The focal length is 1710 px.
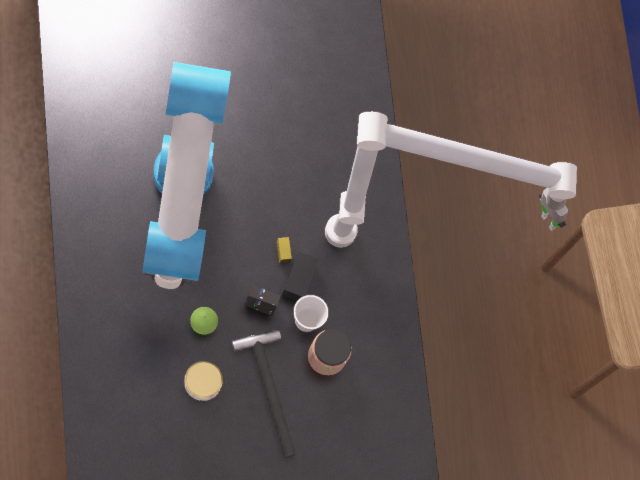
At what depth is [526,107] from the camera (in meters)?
5.129

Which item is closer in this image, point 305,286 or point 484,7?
point 305,286

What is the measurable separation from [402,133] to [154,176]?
0.802m

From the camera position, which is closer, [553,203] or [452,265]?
[553,203]

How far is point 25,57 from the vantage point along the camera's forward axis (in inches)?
195.35

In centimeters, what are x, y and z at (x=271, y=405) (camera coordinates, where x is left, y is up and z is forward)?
(10.9, -37.3, 385.5)

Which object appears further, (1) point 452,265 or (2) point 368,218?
(1) point 452,265

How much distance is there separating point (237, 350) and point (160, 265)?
48.6cm

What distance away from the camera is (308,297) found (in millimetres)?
3885

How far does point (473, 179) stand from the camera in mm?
5039

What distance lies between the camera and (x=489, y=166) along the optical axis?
3.460m

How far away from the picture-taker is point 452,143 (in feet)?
11.251

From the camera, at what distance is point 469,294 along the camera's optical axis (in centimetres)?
493.4

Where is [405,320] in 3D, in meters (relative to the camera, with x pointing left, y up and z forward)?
(-0.199, -0.187, 3.976)

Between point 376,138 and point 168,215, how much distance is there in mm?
454

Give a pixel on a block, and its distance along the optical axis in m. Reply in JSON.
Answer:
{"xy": [284, 250], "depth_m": 3.952}

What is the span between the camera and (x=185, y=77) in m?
3.374

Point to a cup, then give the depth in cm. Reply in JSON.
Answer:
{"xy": [310, 313], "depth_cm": 394.6}

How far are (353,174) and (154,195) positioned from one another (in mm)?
602
